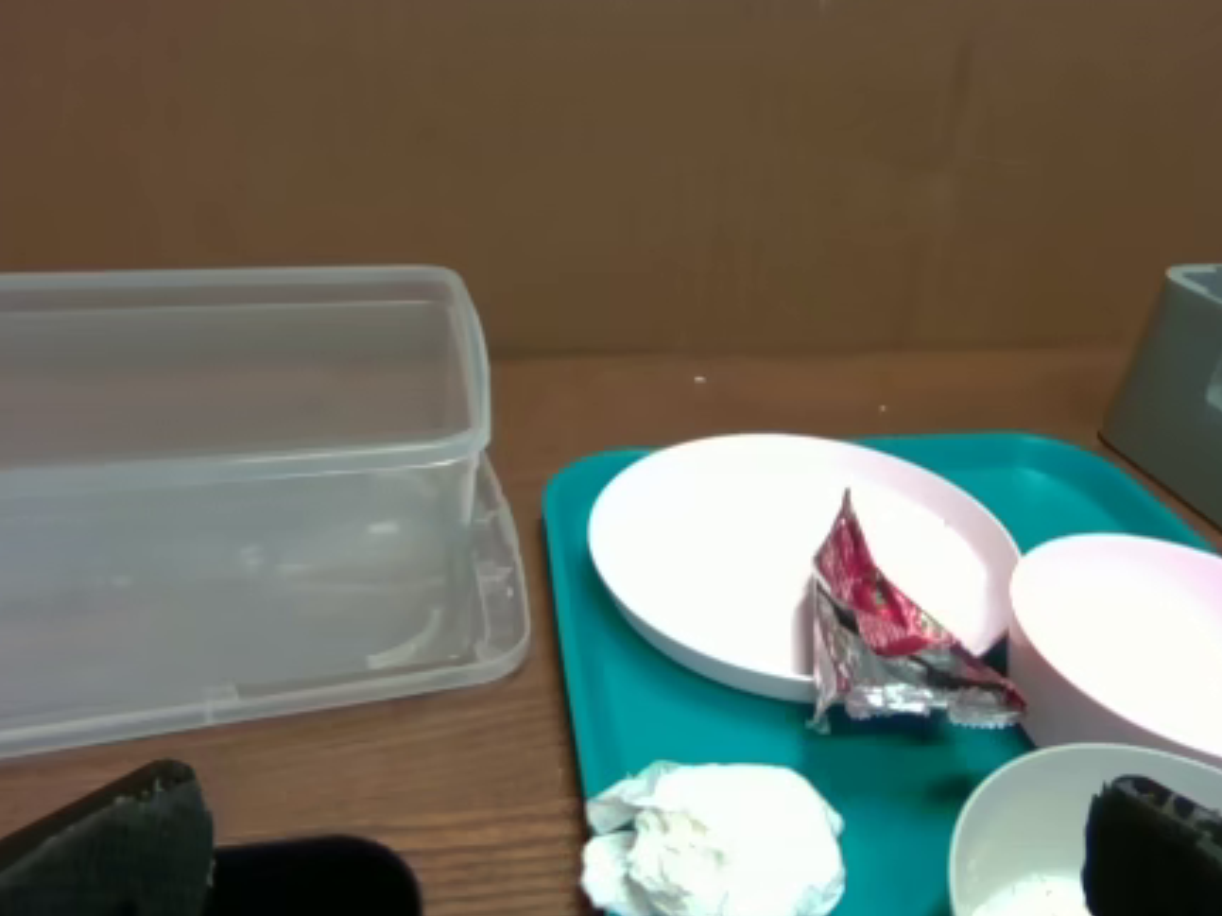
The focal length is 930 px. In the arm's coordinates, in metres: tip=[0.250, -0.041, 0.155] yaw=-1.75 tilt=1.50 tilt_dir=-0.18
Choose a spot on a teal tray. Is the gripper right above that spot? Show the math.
Teal tray: pixel (653, 713)
Where the gripper would land: below the image
Error right in the image ≈ 0.012 m
Error up in the image ≈ 0.185 m
Image right, in the arm's axes = (cos(yaw), sin(yaw)) = (cos(-1.75), sin(-1.75)) = (-0.178, -0.984)
Image up, in the arm's axes = (-sin(yaw), cos(yaw)) = (0.984, -0.178)
Move = error right * image right + error up * image up = 0.012 * (-0.178, -0.984) + 0.185 * (0.984, -0.178) = (0.180, -0.045) m
Target = tip + move = (0.250, -0.041) + (0.180, -0.045) = (0.430, -0.086) m
Distance to move = sqrt(0.180^2 + (-0.045)^2) = 0.186 m
Lined up (within 0.02 m)? 0.186 >= 0.02, so no
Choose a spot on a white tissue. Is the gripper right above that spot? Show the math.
White tissue: pixel (721, 866)
Where the gripper would land: below the image
Error right in the image ≈ 0.028 m
Error up in the image ≈ 0.097 m
Image right, in the arm's axes = (cos(yaw), sin(yaw)) = (cos(-1.75), sin(-1.75)) = (-0.178, -0.984)
Image up, in the arm's axes = (-sin(yaw), cos(yaw)) = (0.984, -0.178)
Move = error right * image right + error up * image up = 0.028 * (-0.178, -0.984) + 0.097 * (0.984, -0.178) = (0.090, -0.045) m
Target = tip + move = (0.250, -0.041) + (0.090, -0.045) = (0.340, -0.086) m
Distance to move = sqrt(0.090^2 + (-0.045)^2) = 0.101 m
Lined up (within 0.02 m)? 0.101 >= 0.02, so no
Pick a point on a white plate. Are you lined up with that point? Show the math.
White plate: pixel (715, 511)
Where the gripper would land: below the image
Error right in the image ≈ 0.041 m
Error up in the image ≈ 0.319 m
Image right, in the arm's axes = (cos(yaw), sin(yaw)) = (cos(-1.75), sin(-1.75)) = (-0.178, -0.984)
Image up, in the arm's axes = (-sin(yaw), cos(yaw)) = (0.984, -0.178)
Move = error right * image right + error up * image up = 0.041 * (-0.178, -0.984) + 0.319 * (0.984, -0.178) = (0.307, -0.097) m
Target = tip + move = (0.250, -0.041) + (0.307, -0.097) = (0.557, -0.138) m
Distance to move = sqrt(0.307^2 + (-0.097)^2) = 0.322 m
Lined up (within 0.02 m)? 0.322 >= 0.02, so no
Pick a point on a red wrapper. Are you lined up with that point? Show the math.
Red wrapper: pixel (891, 665)
Where the gripper would land: below the image
Error right in the image ≈ 0.085 m
Error up in the image ≈ 0.164 m
Image right, in the arm's axes = (cos(yaw), sin(yaw)) = (cos(-1.75), sin(-1.75)) = (-0.178, -0.984)
Image up, in the arm's axes = (-sin(yaw), cos(yaw)) = (0.984, -0.178)
Move = error right * image right + error up * image up = 0.085 * (-0.178, -0.984) + 0.164 * (0.984, -0.178) = (0.146, -0.113) m
Target = tip + move = (0.250, -0.041) + (0.146, -0.113) = (0.396, -0.154) m
Distance to move = sqrt(0.146^2 + (-0.113)^2) = 0.185 m
Lined up (within 0.02 m)? 0.185 >= 0.02, so no
